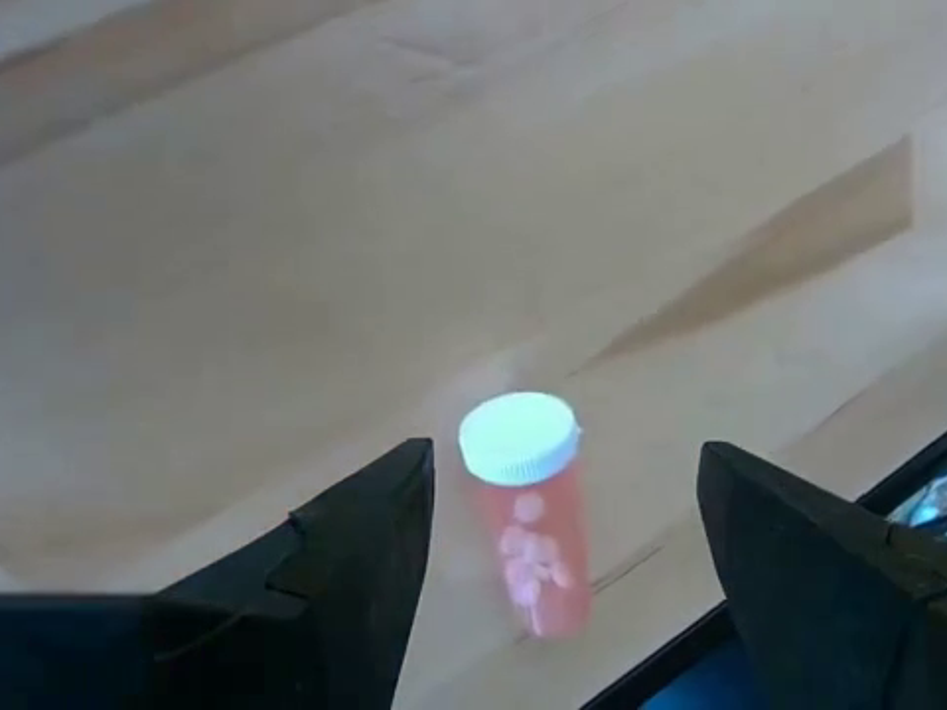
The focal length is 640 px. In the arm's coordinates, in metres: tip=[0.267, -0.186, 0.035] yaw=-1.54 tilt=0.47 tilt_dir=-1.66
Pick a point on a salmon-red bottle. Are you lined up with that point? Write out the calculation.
Salmon-red bottle: at (519, 432)
Where the gripper would land: (456, 354)
Error right in the image ≈ 0.009 m
Error up in the image ≈ -0.016 m
Image right, in the arm's axes = (cos(yaw), sin(yaw)) = (cos(-1.54), sin(-1.54)) = (0.031, -1.000)
Image up, in the arm's axes = (-sin(yaw), cos(yaw)) = (1.000, 0.031)
Move = error right × image right + error up × image up = 0.009 × (0.031, -1.000) + (-0.016) × (1.000, 0.031) = (-0.016, -0.009) m
New position = tip + move = (0.267, -0.186) + (-0.016, -0.009) = (0.251, -0.195) m
Distance to move = √((-0.016)² + (-0.009)²) = 0.018 m
Lined up (within 0.02 m)? 0.018 < 0.02, so yes
